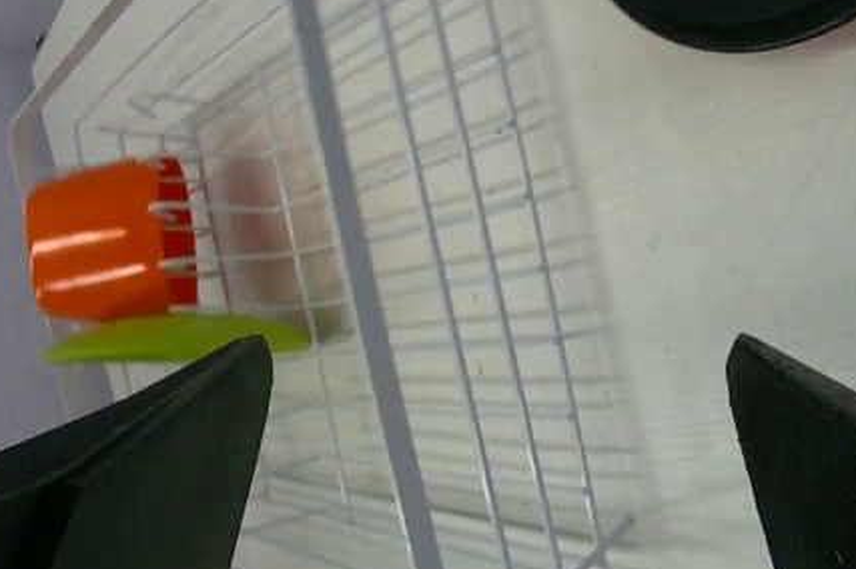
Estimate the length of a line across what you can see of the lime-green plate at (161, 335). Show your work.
Physical span ≈ 13.2 cm
Edges: (60, 340), (307, 336)
Span in pixels = sqrt((307 - 60)^2 + (340 - 336)^2) = 247 px
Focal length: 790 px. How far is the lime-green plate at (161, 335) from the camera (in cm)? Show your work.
Depth = focal length * physical span / span in pixels = 790 * 13.2 / 247 = 42.2 cm
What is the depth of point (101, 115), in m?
0.723
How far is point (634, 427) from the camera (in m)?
0.313
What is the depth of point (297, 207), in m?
0.483
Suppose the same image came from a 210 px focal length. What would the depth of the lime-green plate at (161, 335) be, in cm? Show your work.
Depth = focal length * physical span / span in pixels = 210 * 13.2 / 247 = 11.2 cm
